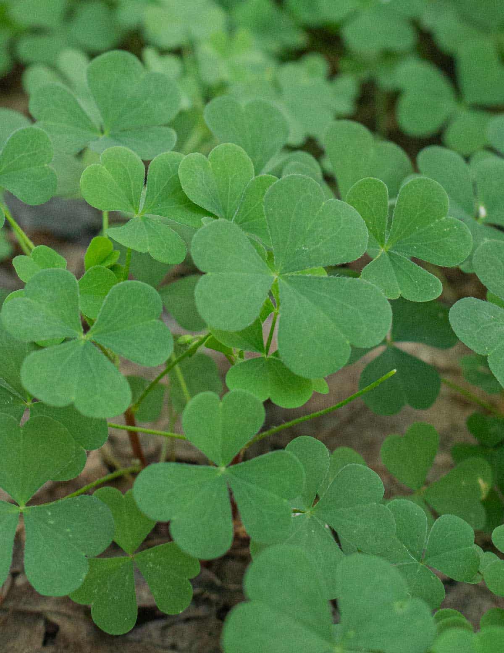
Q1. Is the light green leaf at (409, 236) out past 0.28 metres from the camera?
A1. Nope.

